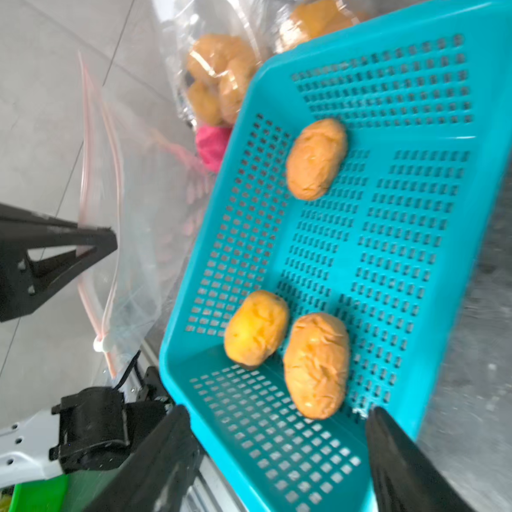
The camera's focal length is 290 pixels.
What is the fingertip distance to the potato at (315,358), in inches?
Approximately 6.8 inches.
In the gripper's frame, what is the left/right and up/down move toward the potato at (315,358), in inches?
It's 1.1 inches right and 4.2 inches down in the gripper's frame.
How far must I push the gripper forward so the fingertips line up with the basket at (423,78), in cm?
Close to 21.2 centimeters.
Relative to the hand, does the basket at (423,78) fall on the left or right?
It's right for the basket at (423,78).
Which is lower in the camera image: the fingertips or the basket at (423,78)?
The fingertips are lower in the camera image.
